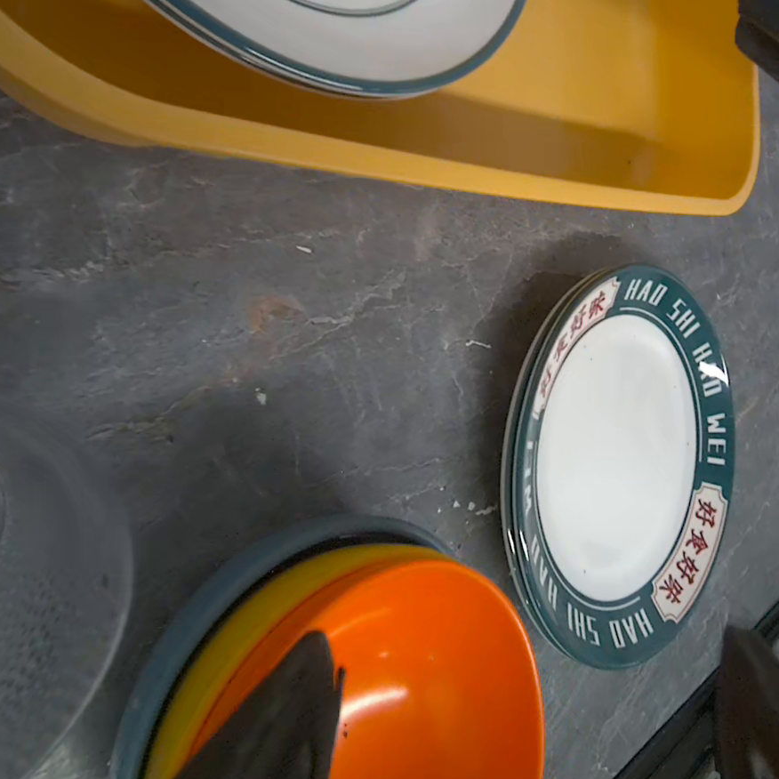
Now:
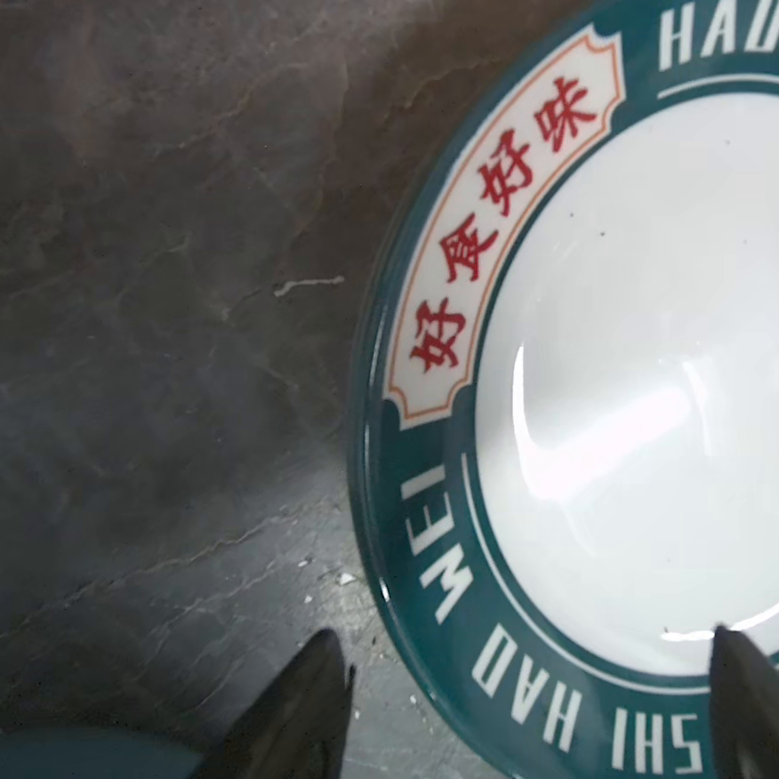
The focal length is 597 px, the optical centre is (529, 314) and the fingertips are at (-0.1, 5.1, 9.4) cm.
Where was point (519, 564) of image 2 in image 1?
[544, 505]
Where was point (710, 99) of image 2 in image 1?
[634, 316]
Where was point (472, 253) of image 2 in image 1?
[561, 349]
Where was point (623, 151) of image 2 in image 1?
[606, 326]
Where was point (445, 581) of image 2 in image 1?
[526, 499]
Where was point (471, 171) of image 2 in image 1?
[572, 315]
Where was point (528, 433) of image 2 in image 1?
[555, 441]
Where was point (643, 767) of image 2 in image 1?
[579, 635]
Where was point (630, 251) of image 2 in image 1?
[600, 370]
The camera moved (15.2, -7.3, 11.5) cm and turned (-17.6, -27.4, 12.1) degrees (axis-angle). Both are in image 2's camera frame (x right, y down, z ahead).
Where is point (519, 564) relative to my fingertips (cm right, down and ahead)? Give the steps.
In image 1: (544, 505)
Lens distortion: small
Without the rotation = (544, 505) rotated by (17.6, 27.4, -12.1) degrees = (875, 286)
Shift in x = 875 - 519 = 356 px
Pixels from centre = 875 - 529 = 346 px
Depth = (focal length * move right - pixels from centre * move ahead) / shift = (597 * 15.2 - 346 * 11.5) / 356 = (9074.4 - 3979) / 356 = 5095.4 / 356 = 14.3 cm
Right of the camera ~ -0.2 cm
Down from the camera ~ 5.6 cm
Offset = (right, down, depth) - fingertips = (-0.2, 5.6, 14.3) - (-0.1, 5.1, 9.4) = (-0.1, 0.5, 4.9) cm
Between the fingers? no
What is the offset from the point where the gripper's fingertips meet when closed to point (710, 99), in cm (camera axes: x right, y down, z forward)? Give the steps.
In image 1: (634, 316)
Lens distortion: small
Without the rotation = (634, 316) rotated by (17.6, 27.4, -12.1) degrees = (978, 33)
Shift in x = 978 - 710 = 268 px
Pixels from centre = 978 - 529 = 449 px
Depth = (focal length * move right - pixels from centre * move ahead) / shift = (597 * 15.2 - 449 * 11.5) / 268 = (9074.4 - 5163.5) / 268 = 3910.9 / 268 = 14.6 cm
Right of the camera ~ 4.4 cm
Down from the camera ~ -4.9 cm
Offset = (right, down, depth) - fingertips = (4.4, -4.9, 14.6) - (-0.1, 5.1, 9.4) = (4.5, -10.0, 5.2) cm
Between the fingers? no
